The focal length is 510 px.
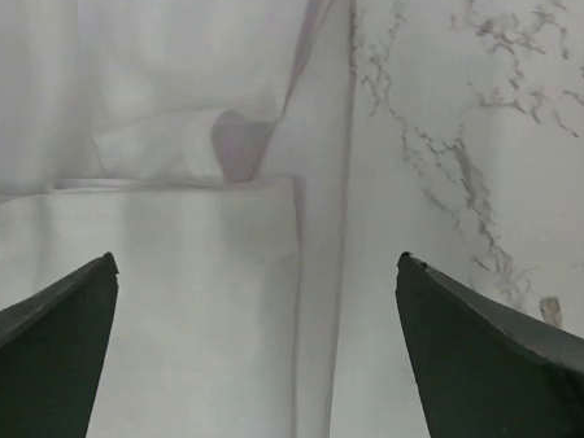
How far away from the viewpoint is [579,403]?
0.223 ft

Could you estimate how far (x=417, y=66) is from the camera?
0.207m

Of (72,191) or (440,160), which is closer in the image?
(440,160)

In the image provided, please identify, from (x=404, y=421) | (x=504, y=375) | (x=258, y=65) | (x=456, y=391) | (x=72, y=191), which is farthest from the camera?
(x=72, y=191)

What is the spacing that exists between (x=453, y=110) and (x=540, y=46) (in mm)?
40

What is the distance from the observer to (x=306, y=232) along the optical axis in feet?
0.705

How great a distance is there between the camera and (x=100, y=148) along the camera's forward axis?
0.240 meters

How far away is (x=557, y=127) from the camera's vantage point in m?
0.194

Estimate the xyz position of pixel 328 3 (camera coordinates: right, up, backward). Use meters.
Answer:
(0.016, 0.093, -0.217)

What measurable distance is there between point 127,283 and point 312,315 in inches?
3.46

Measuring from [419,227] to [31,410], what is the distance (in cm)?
15.3

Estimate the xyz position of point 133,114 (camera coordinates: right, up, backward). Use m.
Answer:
(-0.076, 0.050, -0.237)

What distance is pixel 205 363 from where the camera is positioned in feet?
0.732

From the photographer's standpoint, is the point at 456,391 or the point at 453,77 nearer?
the point at 456,391

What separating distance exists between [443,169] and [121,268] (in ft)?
0.491

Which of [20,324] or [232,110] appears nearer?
[20,324]

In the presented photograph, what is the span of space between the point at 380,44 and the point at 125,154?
127 millimetres

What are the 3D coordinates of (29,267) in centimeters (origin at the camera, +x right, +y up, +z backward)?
(-13.2, -2.4, -24.7)

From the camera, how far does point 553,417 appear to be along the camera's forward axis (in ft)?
0.242

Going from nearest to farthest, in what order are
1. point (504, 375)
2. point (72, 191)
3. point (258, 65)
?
point (504, 375) → point (258, 65) → point (72, 191)

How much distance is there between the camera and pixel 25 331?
0.091 meters

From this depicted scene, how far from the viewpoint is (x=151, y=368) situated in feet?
0.752

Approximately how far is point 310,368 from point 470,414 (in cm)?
11.6
